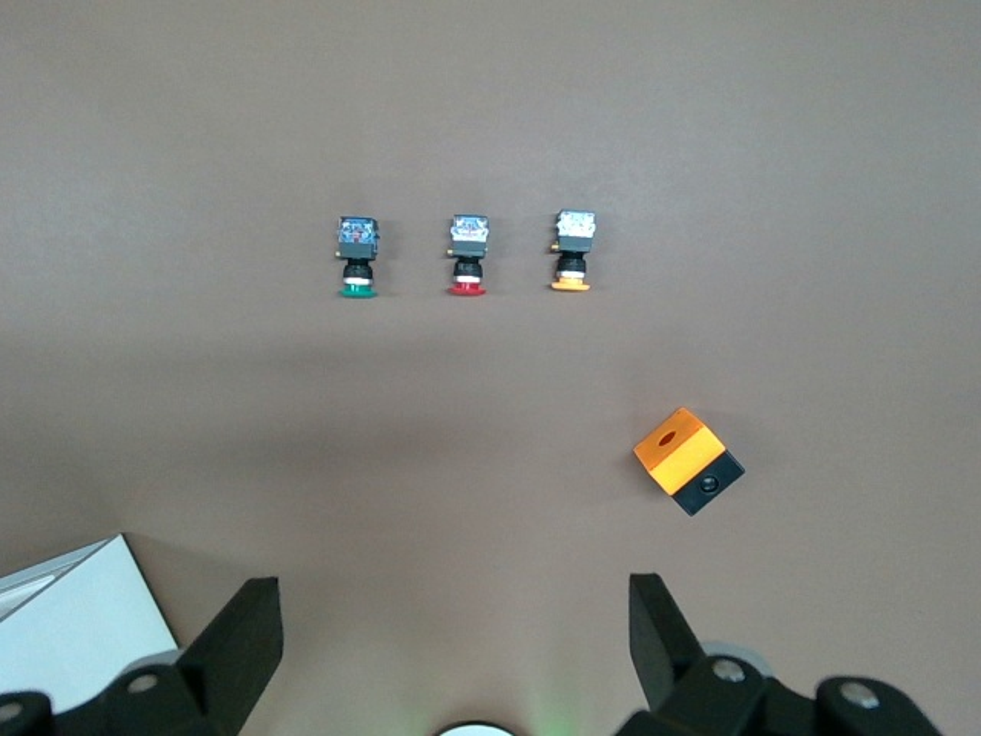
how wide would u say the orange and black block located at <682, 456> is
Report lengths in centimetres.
9.0
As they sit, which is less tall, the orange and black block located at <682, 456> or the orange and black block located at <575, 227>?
orange and black block located at <575, 227>
